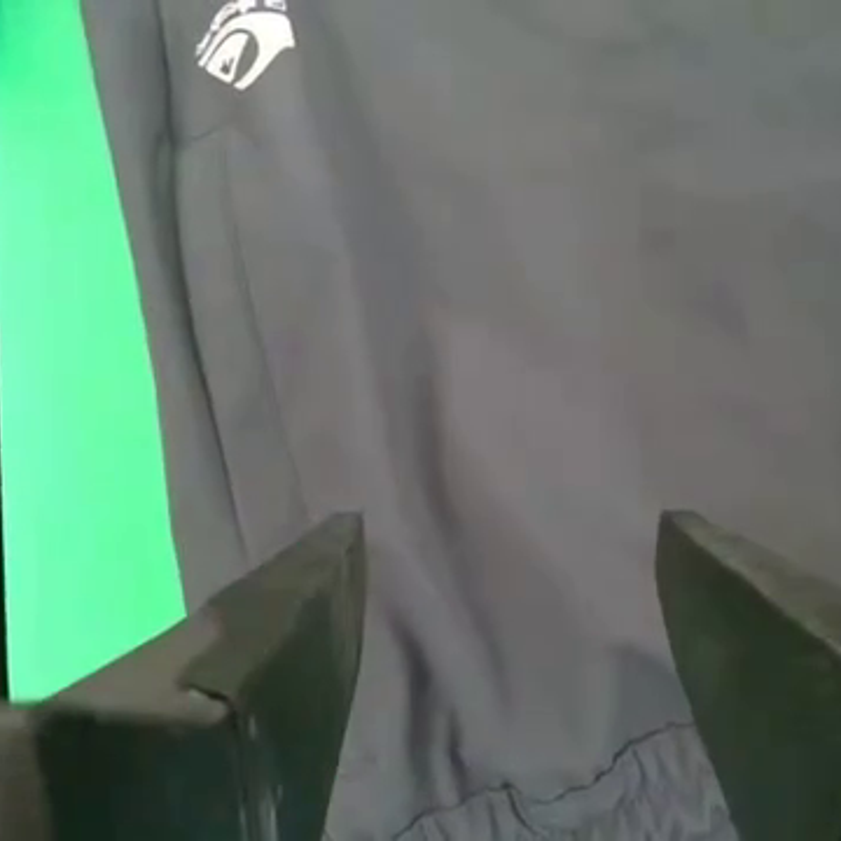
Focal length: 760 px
Report the horizontal and vertical correction that brings the gripper in line with the dark grey garment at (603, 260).
Answer: 3.6 cm to the right, then 2.1 cm up
How far is it, along the gripper's heading, from the fingertips to the dark grey garment?
Answer: 13.6 cm
